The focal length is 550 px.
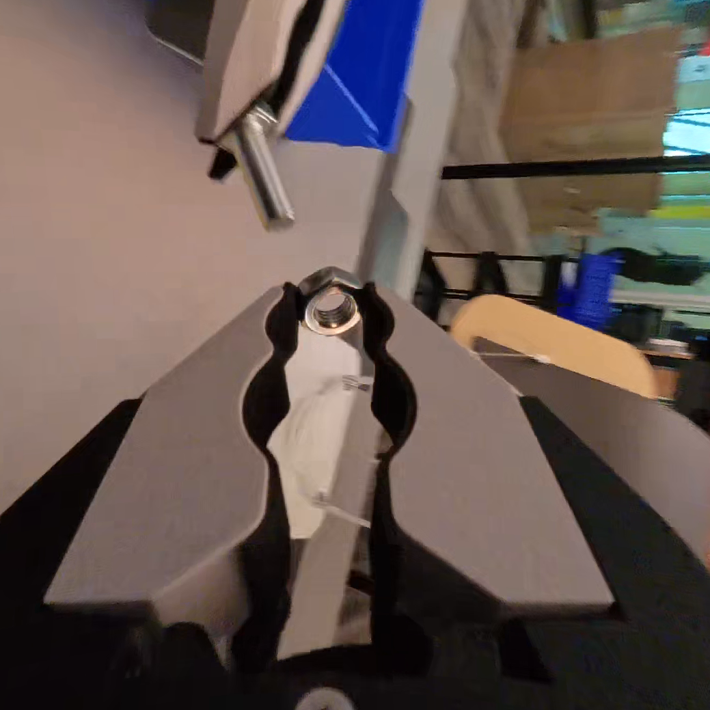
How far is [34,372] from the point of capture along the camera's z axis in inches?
12.54

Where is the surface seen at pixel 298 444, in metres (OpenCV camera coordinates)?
(-0.062, 0.092, 0.571)

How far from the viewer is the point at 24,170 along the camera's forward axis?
11.66 inches

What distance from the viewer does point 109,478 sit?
77 millimetres

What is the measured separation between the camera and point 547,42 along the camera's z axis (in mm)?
3770

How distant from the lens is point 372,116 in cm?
48.2

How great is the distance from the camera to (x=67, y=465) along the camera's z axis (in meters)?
0.079

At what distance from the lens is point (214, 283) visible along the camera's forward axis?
1.460 feet

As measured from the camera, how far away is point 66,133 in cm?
31.5

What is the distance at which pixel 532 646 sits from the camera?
6.2 cm
